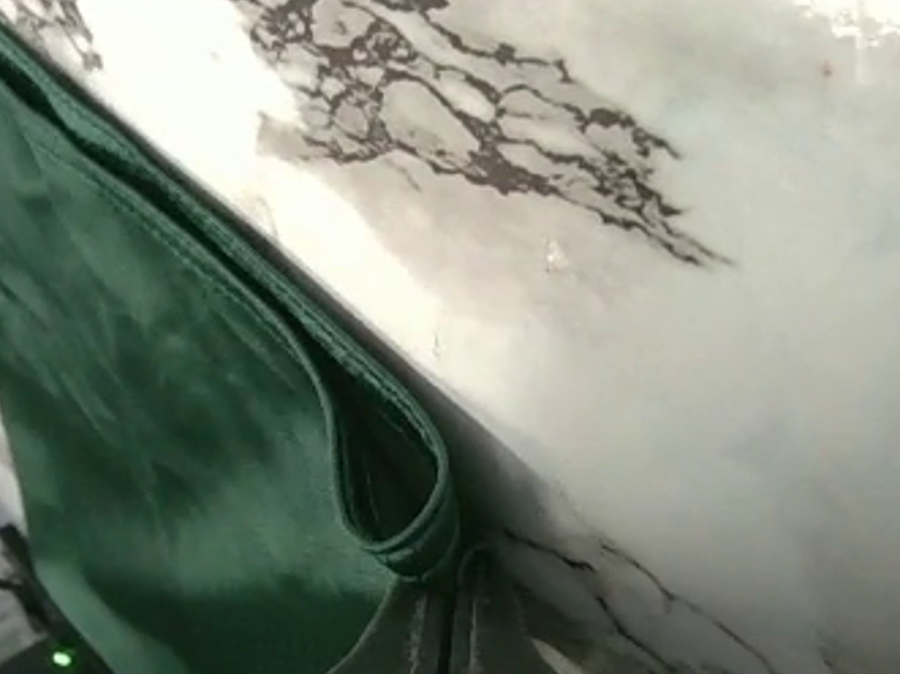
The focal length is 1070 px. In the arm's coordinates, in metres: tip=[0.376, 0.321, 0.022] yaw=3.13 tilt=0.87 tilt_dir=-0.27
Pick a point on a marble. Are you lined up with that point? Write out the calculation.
Marble: pixel (841, 180)
Going straight down, the gripper lands at: (484, 570)
Gap right in the image ≈ 0.045 m
Gap up in the image ≈ 0.076 m
Image right, in the arm's axes = (cos(yaw), sin(yaw)) = (cos(3.13), sin(3.13)) = (-1.000, 0.012)
Image up, in the arm's axes = (-sin(yaw), cos(yaw)) = (-0.012, -1.000)
Move = gap right × image right + gap up × image up = 0.045 × (-1.000, 0.012) + 0.076 × (-0.012, -1.000) = (-0.046, -0.075) m
Target = tip + move = (0.376, 0.321) + (-0.046, -0.075) = (0.330, 0.246) m
Distance to move = √((-0.046)² + (-0.075)²) = 0.088 m
Lined up (within 0.02 m)? 0.088 ≥ 0.02, so no
